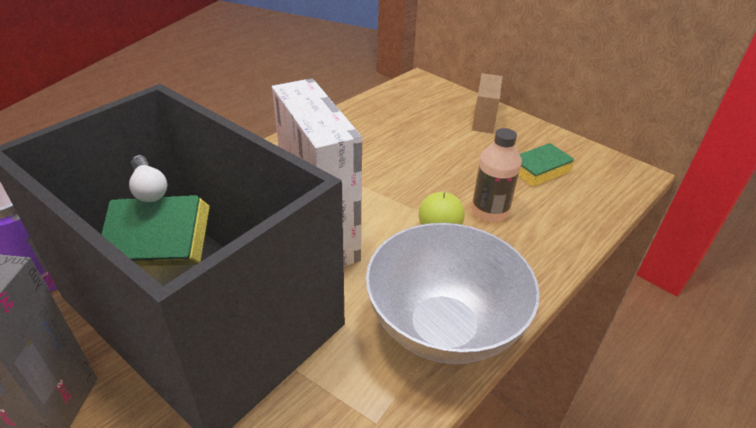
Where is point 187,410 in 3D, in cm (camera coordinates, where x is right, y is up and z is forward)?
(-18.5, -19.1, 51.9)

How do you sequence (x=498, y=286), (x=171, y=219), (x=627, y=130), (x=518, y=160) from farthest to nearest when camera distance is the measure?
(x=627, y=130) → (x=518, y=160) → (x=498, y=286) → (x=171, y=219)

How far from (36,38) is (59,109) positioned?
16.42 inches

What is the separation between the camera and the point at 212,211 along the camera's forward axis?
71.3 centimetres

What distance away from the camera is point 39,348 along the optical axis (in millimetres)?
489

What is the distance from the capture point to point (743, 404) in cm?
160.9

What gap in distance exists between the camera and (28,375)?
18.76 inches

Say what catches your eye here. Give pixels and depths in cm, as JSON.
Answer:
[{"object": "sponge", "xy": [544, 164], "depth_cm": 88.3}, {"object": "bowl", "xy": [451, 292], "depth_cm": 69.1}]

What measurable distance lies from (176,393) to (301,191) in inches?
9.03

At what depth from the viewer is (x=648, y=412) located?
1.580 metres

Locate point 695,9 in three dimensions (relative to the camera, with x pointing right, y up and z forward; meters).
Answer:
(0.467, 0.301, 0.783)

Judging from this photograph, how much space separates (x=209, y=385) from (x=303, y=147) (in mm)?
285

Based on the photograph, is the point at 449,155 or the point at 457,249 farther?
the point at 449,155

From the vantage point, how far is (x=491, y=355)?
1.838 ft

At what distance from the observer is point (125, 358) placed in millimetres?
597

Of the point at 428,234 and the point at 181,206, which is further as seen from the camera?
the point at 428,234

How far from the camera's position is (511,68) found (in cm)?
104.5

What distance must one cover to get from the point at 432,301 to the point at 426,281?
0.095 feet
